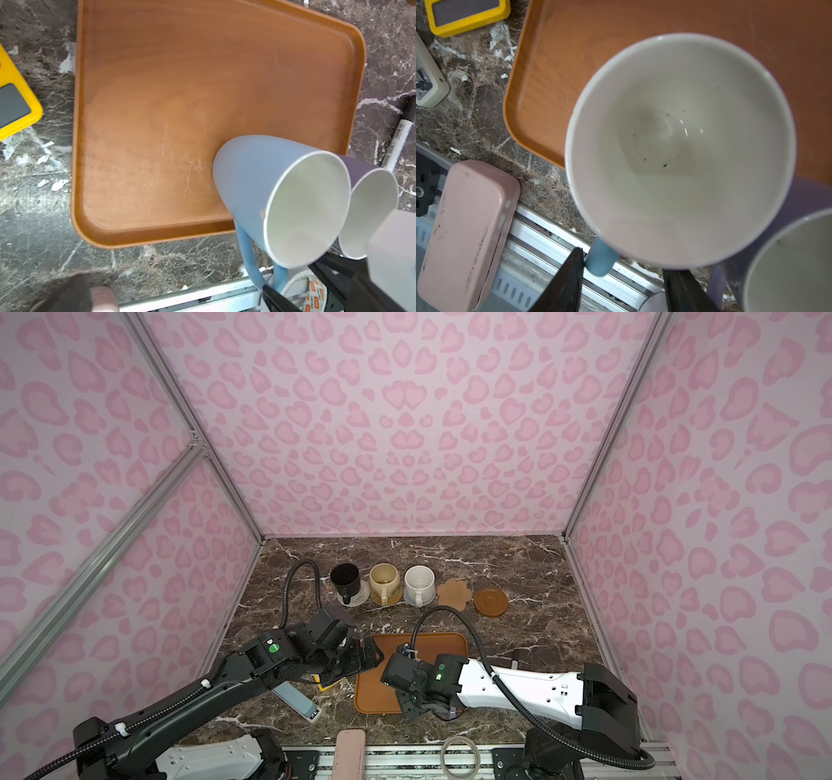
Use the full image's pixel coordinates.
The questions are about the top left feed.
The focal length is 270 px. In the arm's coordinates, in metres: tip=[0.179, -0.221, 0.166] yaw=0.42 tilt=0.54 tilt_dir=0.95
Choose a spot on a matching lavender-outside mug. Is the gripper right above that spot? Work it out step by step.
Matching lavender-outside mug: pixel (358, 170)
Where the gripper would land: (130, 166)
Error right in the picture ≈ 0.191 m
Error up in the picture ≈ -0.009 m
Picture right, in the arm's axes = (cos(yaw), sin(yaw)) = (cos(0.42), sin(0.42)) = (0.913, 0.408)
Picture up, in the arm's axes = (-sin(yaw), cos(yaw)) = (-0.408, 0.913)
Move = error right × picture right + error up × picture up = 0.191 × (0.913, 0.408) + (-0.009) × (-0.408, 0.913) = (0.178, 0.070) m
Target = tip + move = (0.179, -0.221) + (0.178, 0.070) = (0.357, -0.151) m
Length of the move = √(0.178² + 0.070²) = 0.191 m
Lined up (within 0.02 m)? 0.191 ≥ 0.02, so no
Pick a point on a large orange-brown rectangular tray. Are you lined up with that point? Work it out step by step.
Large orange-brown rectangular tray: pixel (175, 65)
Where the gripper would land: (130, 166)
Error right in the picture ≈ 0.043 m
Error up in the picture ≈ 0.079 m
Picture right, in the arm's axes = (cos(yaw), sin(yaw)) = (cos(0.42), sin(0.42)) = (0.913, 0.408)
Picture up, in the arm's axes = (-sin(yaw), cos(yaw)) = (-0.408, 0.913)
Move = error right × picture right + error up × picture up = 0.043 × (0.913, 0.408) + 0.079 × (-0.408, 0.913) = (0.007, 0.090) m
Target = tip + move = (0.179, -0.221) + (0.007, 0.090) = (0.186, -0.131) m
Length of the move = √(0.007² + 0.090²) = 0.090 m
Lined up (within 0.02 m)? 0.090 ≥ 0.02, so no
